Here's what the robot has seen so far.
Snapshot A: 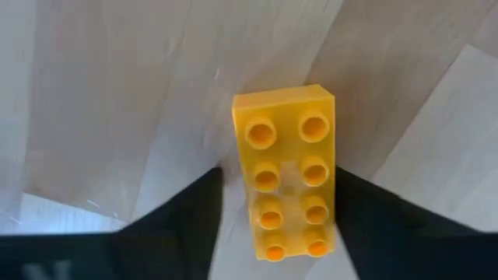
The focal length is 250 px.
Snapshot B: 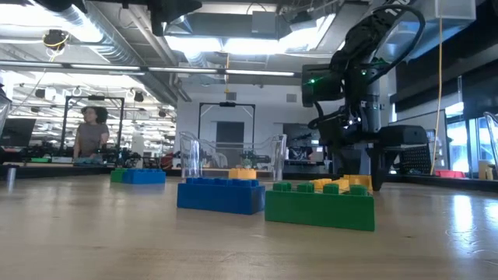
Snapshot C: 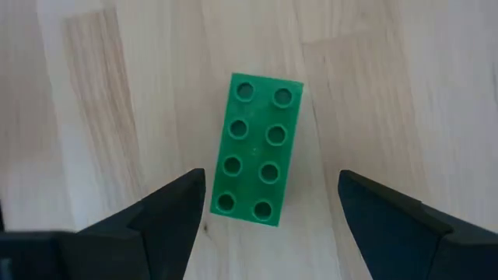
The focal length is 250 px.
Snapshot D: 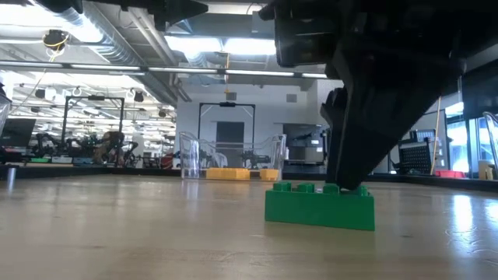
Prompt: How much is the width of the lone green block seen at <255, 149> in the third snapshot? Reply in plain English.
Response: The span of the lone green block seen at <255, 149> in the third snapshot from edge to edge is 3.0 cm.

